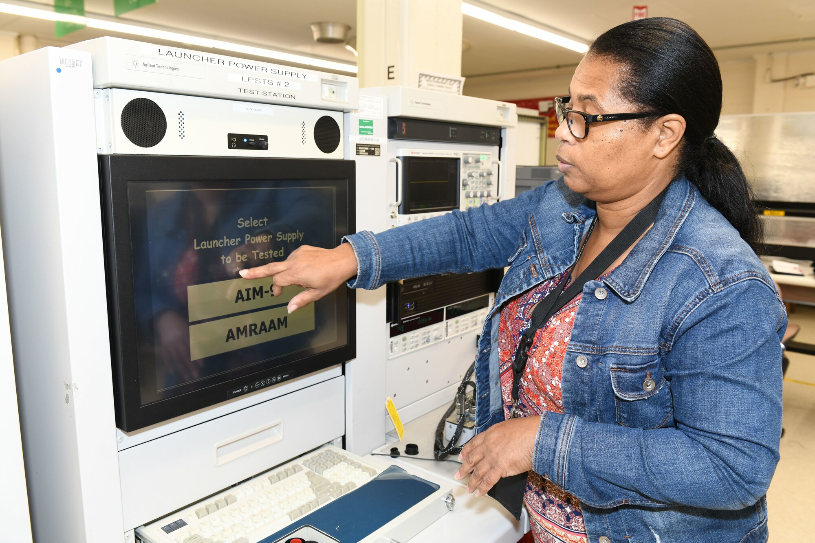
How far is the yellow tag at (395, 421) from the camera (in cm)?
157.0
